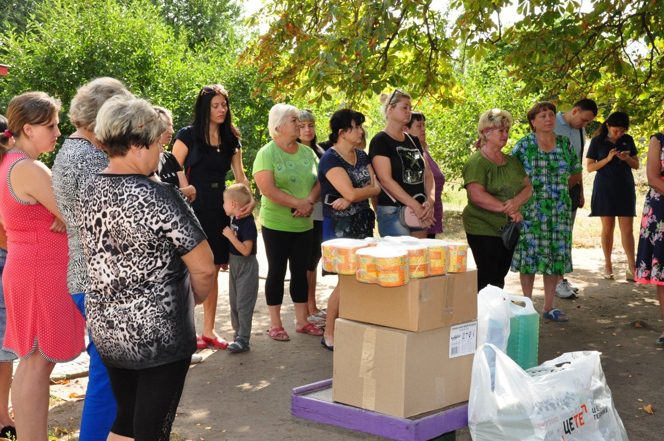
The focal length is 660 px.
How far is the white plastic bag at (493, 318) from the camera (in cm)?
308.0
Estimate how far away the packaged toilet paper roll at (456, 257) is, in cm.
270.9
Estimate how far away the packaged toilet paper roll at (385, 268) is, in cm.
250.2
